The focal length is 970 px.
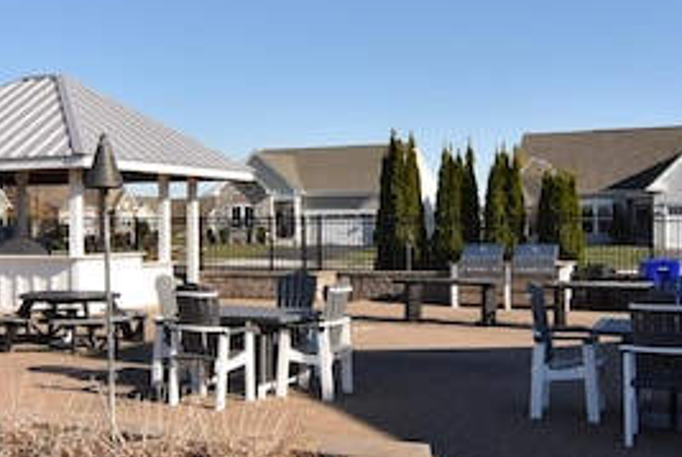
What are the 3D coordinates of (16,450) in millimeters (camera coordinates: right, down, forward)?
(-1491, 1021, 4428)

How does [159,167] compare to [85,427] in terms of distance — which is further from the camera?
[159,167]

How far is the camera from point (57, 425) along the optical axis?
468cm

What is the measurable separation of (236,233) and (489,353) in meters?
15.0

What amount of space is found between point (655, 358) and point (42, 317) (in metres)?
8.01

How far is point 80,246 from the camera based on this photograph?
16.0 meters

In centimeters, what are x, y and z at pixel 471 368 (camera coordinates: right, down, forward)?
(143, 154, 1065)

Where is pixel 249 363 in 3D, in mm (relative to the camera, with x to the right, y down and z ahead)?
(-797, 1171, 8361)

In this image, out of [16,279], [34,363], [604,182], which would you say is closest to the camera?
[34,363]

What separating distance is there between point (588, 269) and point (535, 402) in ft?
40.5

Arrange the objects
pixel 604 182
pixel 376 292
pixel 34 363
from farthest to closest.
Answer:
1. pixel 604 182
2. pixel 376 292
3. pixel 34 363

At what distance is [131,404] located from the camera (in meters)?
8.11

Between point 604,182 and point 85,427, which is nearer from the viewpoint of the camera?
point 85,427

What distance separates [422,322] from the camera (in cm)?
1568

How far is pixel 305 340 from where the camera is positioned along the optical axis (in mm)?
9938

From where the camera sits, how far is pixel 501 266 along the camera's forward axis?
687 inches

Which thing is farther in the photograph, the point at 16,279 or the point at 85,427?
the point at 16,279

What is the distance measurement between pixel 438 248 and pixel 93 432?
1902 cm

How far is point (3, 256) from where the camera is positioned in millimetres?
16481

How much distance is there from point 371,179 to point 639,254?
61.2 ft

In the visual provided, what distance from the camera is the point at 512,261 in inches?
706

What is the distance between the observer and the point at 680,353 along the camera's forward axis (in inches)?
265

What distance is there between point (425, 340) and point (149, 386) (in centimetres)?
507
